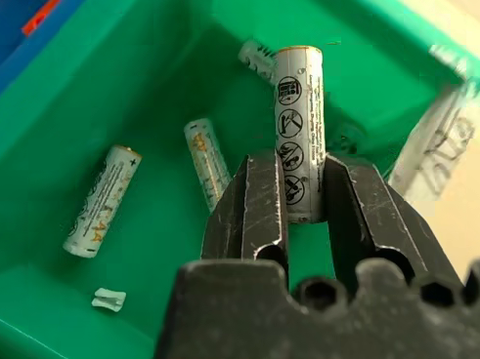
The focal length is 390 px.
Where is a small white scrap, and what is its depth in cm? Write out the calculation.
Location: (110, 299)
Edges: (95, 295), (123, 303)
Size in pixels = √((123 - 95)² + (303 - 295)²) = 29 px
True size ≈ 1.3 cm
Depth = focal length × true size / size in pixels = 390 × 1.3 / 29 = 17.5 cm
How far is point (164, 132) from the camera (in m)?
0.194
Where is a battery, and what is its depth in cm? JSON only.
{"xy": [298, 130], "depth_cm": 10.6}
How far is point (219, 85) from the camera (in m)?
0.205
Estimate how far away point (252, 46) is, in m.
0.203
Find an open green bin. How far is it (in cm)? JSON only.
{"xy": [356, 36], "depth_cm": 14.5}
